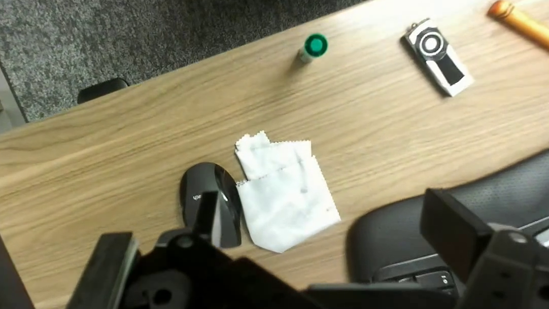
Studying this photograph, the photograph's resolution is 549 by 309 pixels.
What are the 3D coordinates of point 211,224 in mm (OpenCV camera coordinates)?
(-22, 24, 126)

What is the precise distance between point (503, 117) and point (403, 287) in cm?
39.8

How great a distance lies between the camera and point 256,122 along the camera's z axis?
0.438 metres

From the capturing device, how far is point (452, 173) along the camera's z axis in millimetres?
437

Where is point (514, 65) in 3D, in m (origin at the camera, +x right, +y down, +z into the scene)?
(0.255, -0.095, 0.414)

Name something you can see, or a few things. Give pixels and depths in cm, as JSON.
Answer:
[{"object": "white cloth", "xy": [286, 201], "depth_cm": 44.6}, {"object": "green marker", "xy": [315, 46], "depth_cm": 37.0}, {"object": "black mouse", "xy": [197, 182], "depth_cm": 41.9}]

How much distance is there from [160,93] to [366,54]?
239 mm

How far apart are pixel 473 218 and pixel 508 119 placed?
35.3 centimetres

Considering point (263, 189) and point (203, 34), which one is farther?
point (203, 34)

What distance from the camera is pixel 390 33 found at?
1.355 ft

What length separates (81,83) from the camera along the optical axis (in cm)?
117.6

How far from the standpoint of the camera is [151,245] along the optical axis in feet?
1.542

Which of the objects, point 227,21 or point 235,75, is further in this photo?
point 227,21

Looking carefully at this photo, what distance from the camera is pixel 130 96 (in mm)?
437

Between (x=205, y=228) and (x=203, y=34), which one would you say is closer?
(x=205, y=228)

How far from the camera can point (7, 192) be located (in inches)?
18.38

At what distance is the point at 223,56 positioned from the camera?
424mm

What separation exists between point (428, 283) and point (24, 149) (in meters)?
0.510
